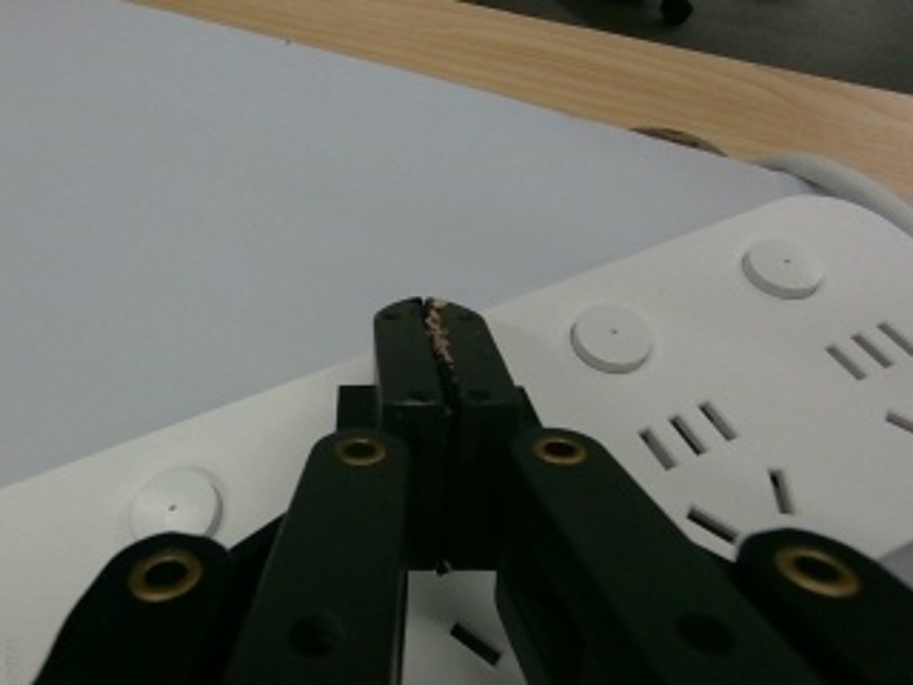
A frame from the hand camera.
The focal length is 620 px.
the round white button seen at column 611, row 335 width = 0.6 in
